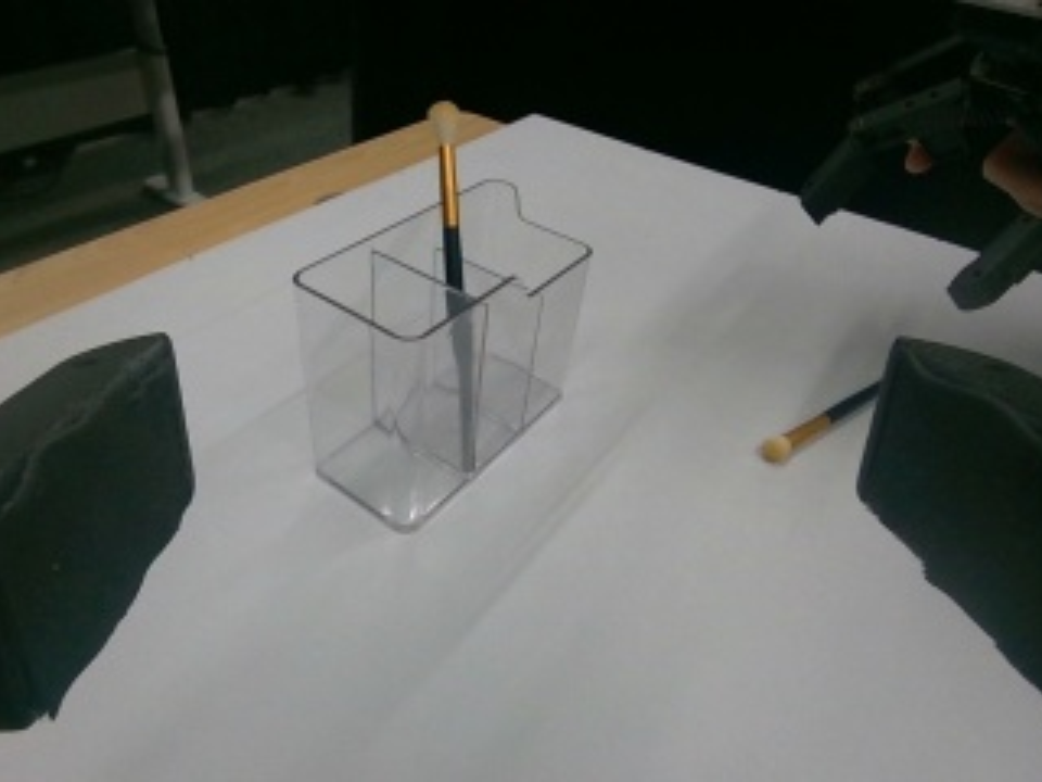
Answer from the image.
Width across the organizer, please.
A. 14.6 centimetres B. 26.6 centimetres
A
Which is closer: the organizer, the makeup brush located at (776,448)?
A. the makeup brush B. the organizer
B
